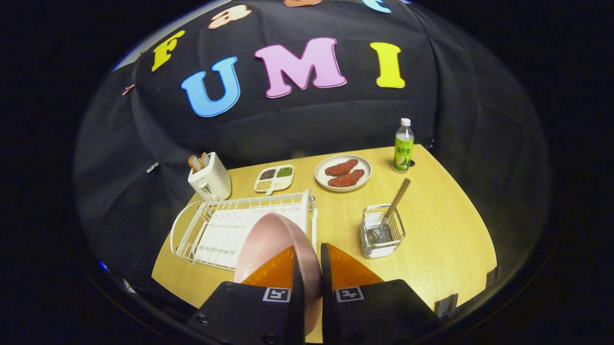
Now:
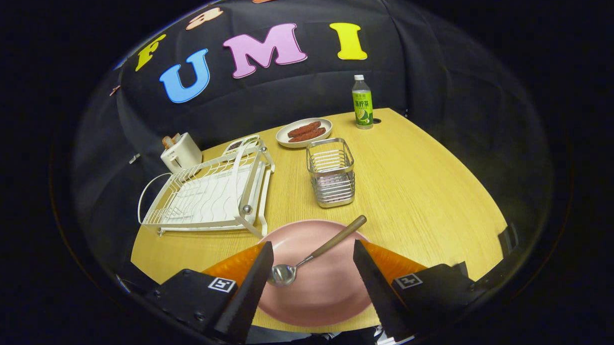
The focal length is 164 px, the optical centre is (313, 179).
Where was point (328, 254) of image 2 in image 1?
hidden
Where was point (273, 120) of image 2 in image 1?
[306, 148]
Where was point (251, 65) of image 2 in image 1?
[286, 85]
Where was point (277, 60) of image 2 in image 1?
[315, 82]
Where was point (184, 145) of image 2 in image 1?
[214, 170]
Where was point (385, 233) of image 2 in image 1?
[412, 277]
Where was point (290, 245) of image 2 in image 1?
hidden
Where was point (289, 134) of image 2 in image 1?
[327, 172]
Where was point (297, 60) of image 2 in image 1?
[336, 84]
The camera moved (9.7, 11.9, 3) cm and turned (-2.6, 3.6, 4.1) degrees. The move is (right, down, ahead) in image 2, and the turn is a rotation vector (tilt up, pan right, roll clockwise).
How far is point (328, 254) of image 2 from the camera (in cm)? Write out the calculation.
In image 1: hidden, so can't triangulate
Depth: about 22.3 cm
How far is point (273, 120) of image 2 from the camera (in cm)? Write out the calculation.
In image 1: (306, 148)
Lens distortion: too large to triangulate
Depth: about 72.5 cm
